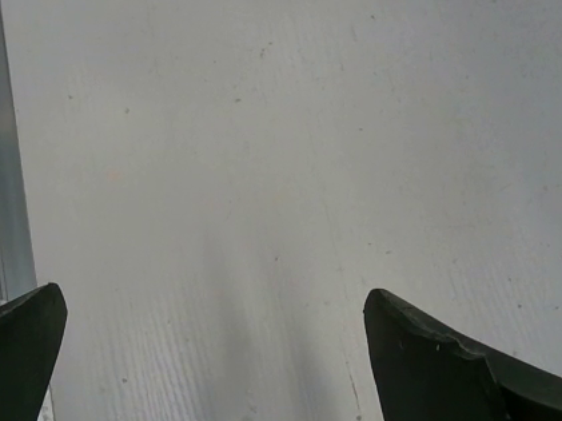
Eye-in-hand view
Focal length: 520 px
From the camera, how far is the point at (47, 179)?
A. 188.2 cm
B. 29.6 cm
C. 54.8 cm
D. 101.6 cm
B. 29.6 cm
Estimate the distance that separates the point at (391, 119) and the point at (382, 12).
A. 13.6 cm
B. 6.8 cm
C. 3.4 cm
B. 6.8 cm
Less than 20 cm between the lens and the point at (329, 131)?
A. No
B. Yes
A. No
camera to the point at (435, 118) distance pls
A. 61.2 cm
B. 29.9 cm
B. 29.9 cm
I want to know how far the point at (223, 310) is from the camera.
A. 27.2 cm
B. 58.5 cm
A. 27.2 cm
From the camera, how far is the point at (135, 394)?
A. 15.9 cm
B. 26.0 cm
B. 26.0 cm
